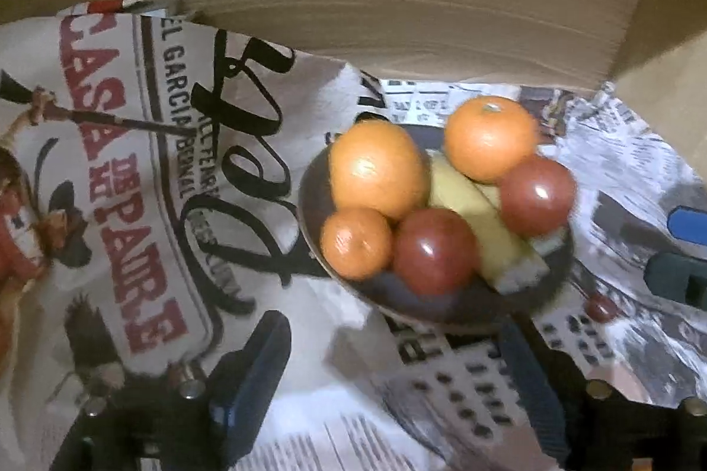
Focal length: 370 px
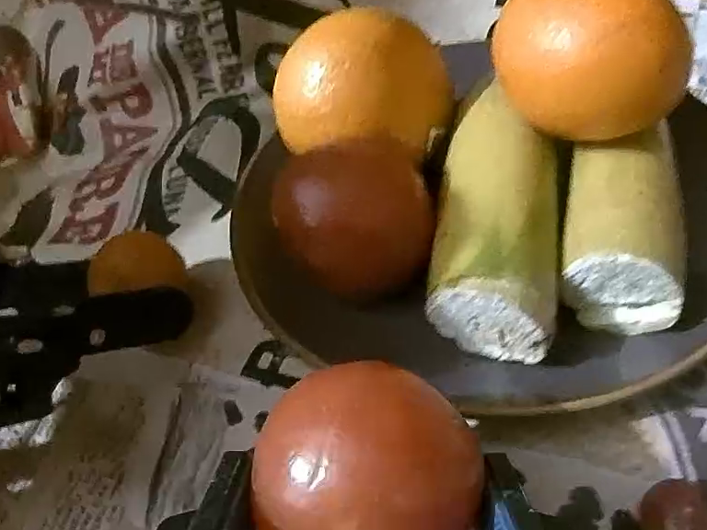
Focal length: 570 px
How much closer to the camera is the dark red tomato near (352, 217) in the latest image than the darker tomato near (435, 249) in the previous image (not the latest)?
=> 0.027 m.
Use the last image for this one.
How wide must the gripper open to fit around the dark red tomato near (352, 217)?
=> 0.047 m.
